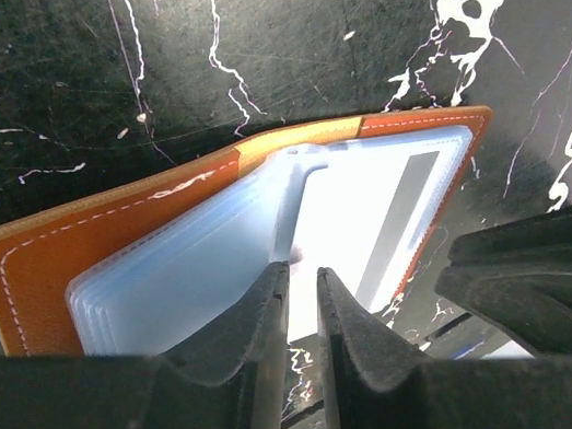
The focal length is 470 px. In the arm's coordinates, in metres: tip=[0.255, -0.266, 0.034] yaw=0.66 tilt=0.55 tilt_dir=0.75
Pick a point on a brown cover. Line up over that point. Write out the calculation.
Brown cover: pixel (41, 250)
Spot straight below the gripper: (289, 258)
Error right in the image ≈ -0.060 m
Error up in the image ≈ 0.042 m
Image right, in the arm's axes = (cos(yaw), sin(yaw)) = (cos(0.66), sin(0.66)) = (0.790, 0.613)
Image up, in the arm's axes = (-sin(yaw), cos(yaw)) = (-0.613, 0.790)
Move = error right × image right + error up × image up = -0.060 × (0.790, 0.613) + 0.042 × (-0.613, 0.790) = (-0.073, -0.004) m
Goal = tip + move = (0.255, -0.266) + (-0.073, -0.004) = (0.182, -0.270) m
Length of the move = √((-0.073)² + (-0.004)²) = 0.073 m
Lined up before moving (within 0.02 m)? 0.073 ≥ 0.02, so no
